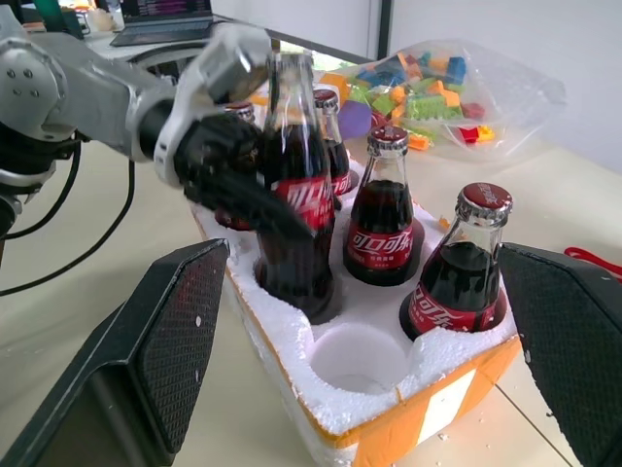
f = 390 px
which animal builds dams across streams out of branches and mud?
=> beavers build dams out of branches and mud.
between pixel (162,375) and the cola bottle located at (291,196) which is further from camera
=> cola bottle located at (291,196)
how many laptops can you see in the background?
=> just one
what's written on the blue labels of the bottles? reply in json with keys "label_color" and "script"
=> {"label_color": "red, not blue", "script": "white chinese characters"}
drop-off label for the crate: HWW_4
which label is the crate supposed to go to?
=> HWW_4
What's the distance to pixel (302,109) from the camera position? In cm, please. Leave out the unit.
=> 21.8
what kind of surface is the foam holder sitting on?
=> a pale tabletop
